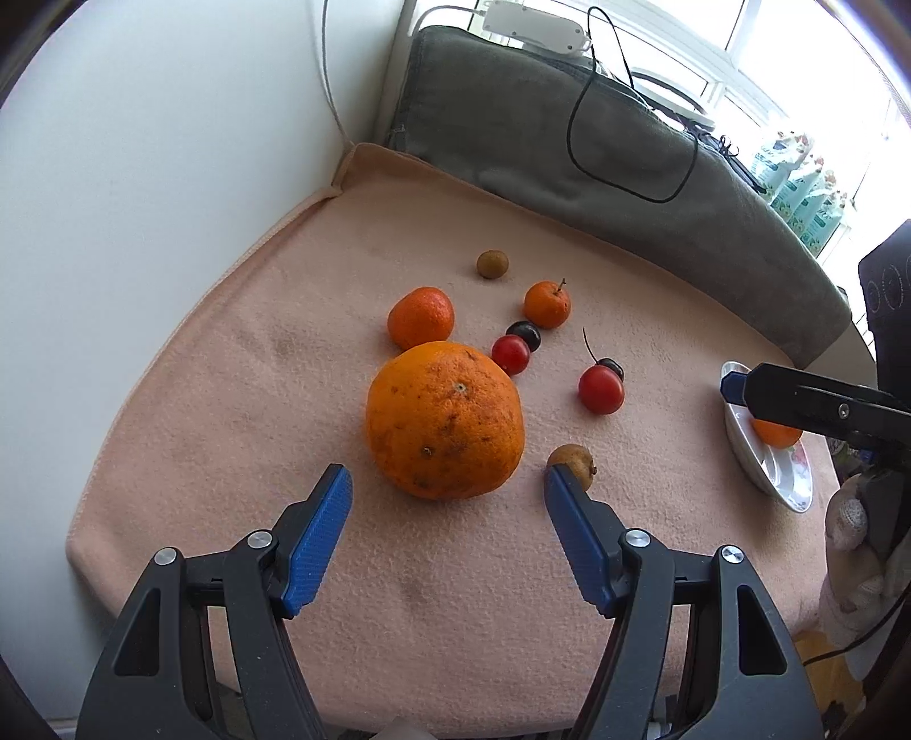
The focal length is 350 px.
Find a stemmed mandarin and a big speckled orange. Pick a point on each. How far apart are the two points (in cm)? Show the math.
Stemmed mandarin: at (547, 305), depth ≈ 25.3 cm
Big speckled orange: at (444, 419), depth ≈ 13.6 cm
Gap across the image ≈ 10.3 cm
Depth gap = 25.3 - 13.6 = 11.7 cm
Total distance = √(gap across the image² + depth gap²) = √(10.3² + 11.7²) = 15.6 cm
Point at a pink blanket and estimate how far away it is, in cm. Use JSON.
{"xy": [239, 365], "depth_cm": 17.4}
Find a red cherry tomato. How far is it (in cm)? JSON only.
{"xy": [511, 354], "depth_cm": 21.7}
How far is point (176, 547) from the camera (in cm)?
10.9
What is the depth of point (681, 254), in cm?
35.0
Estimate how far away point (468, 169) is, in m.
0.361
